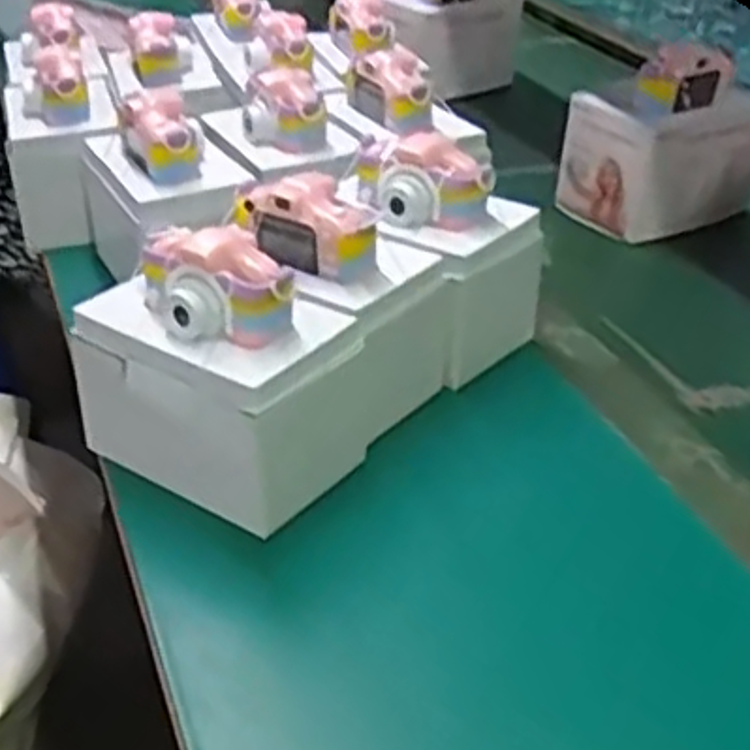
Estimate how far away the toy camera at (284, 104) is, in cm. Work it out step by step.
Endpoints: (243, 109), (326, 109)
Real size ≈ 6.3 cm
Apparent size = 326 - 243 = 83 px
Focal length ≈ 1090 px
Distance = focal length * real size / apparent size = 1090 * 6.3 / 83 = 82.7 cm
